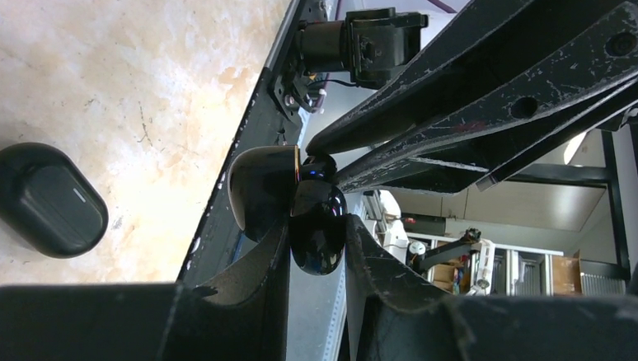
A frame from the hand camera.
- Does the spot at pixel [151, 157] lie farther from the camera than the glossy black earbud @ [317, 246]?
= yep
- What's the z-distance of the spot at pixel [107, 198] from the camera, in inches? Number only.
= 8.9
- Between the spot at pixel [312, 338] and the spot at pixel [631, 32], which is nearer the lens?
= spot at pixel [631, 32]
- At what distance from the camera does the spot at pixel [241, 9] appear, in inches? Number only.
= 13.6
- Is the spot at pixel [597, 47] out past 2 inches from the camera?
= yep
